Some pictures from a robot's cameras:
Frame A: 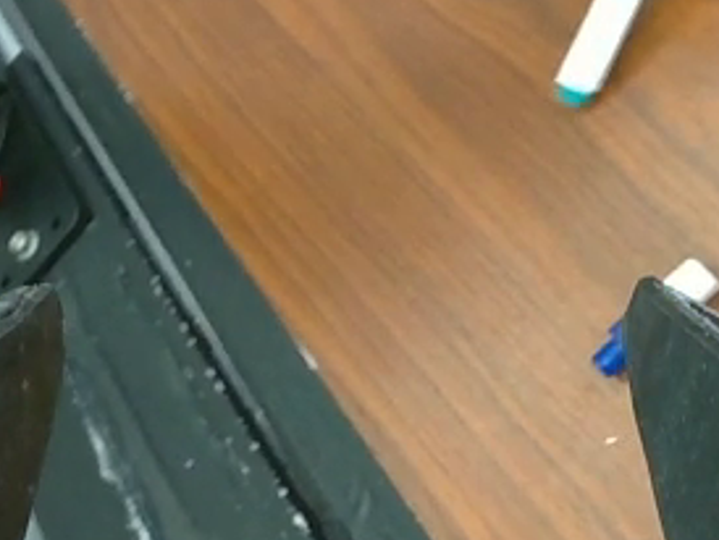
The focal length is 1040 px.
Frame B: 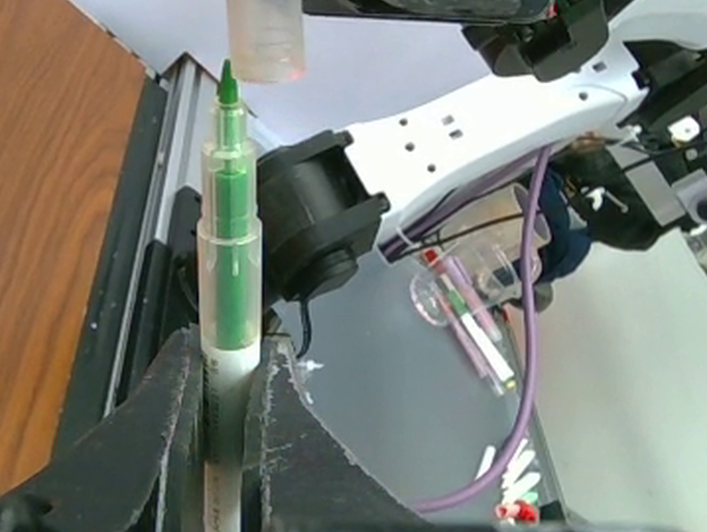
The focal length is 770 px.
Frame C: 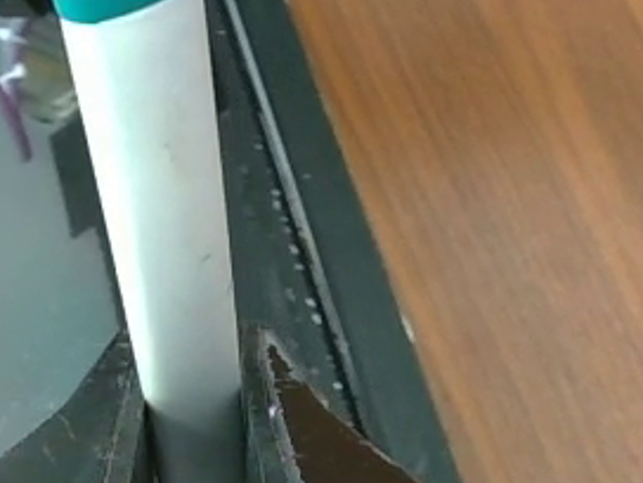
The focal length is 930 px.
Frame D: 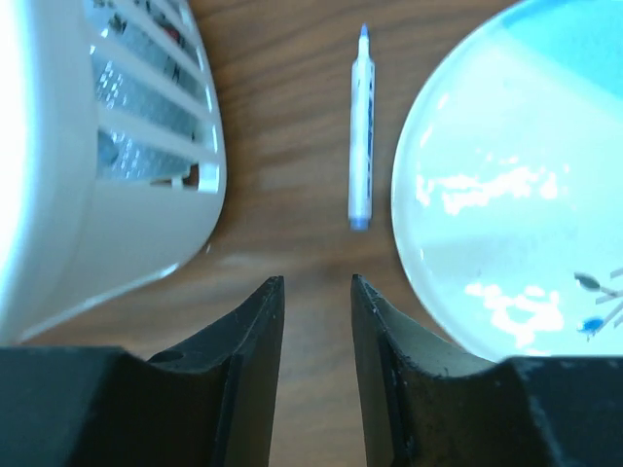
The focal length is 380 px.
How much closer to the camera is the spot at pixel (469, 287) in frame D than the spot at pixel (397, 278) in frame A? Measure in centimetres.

19.1 cm

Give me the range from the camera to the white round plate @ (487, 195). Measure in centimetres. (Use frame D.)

20.3 cm

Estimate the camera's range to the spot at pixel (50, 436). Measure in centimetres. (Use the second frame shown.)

38.1 cm

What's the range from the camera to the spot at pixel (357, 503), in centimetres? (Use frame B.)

7.6 cm

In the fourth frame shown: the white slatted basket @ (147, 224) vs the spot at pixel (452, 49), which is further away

the spot at pixel (452, 49)

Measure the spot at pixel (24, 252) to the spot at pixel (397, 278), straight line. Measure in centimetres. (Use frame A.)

20.9 cm

